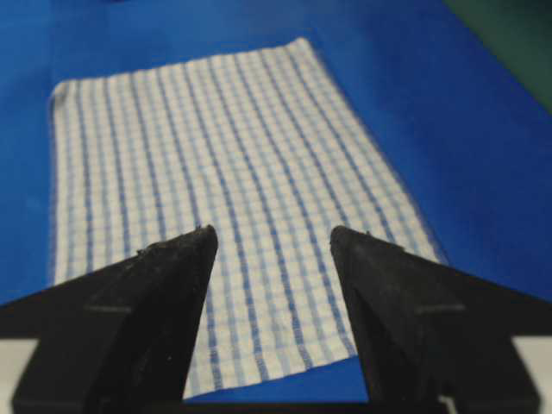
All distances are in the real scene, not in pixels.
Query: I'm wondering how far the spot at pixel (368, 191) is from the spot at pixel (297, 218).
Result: around 6.3 centimetres
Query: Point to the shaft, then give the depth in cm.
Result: I can't tell, because I don't see any shaft.
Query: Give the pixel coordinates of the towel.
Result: (216, 172)
